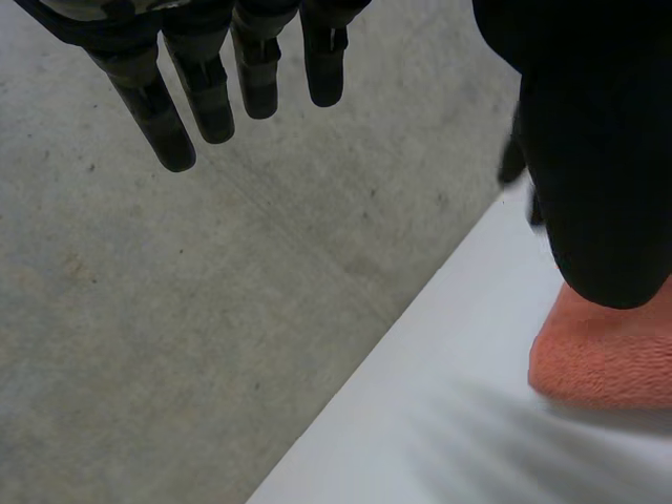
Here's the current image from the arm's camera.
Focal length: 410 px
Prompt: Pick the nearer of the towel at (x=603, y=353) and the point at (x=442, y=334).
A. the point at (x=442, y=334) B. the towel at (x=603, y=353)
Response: B. the towel at (x=603, y=353)

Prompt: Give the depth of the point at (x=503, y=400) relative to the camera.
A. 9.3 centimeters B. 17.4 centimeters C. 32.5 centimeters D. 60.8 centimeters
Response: C. 32.5 centimeters

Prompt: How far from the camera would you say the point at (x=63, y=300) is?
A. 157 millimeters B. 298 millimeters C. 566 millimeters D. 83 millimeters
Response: C. 566 millimeters

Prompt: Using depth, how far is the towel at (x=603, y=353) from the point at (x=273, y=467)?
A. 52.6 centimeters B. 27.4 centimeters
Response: A. 52.6 centimeters

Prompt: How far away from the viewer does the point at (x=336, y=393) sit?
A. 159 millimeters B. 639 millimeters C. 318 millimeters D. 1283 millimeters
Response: B. 639 millimeters

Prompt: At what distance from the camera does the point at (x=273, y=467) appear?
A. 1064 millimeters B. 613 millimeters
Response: B. 613 millimeters

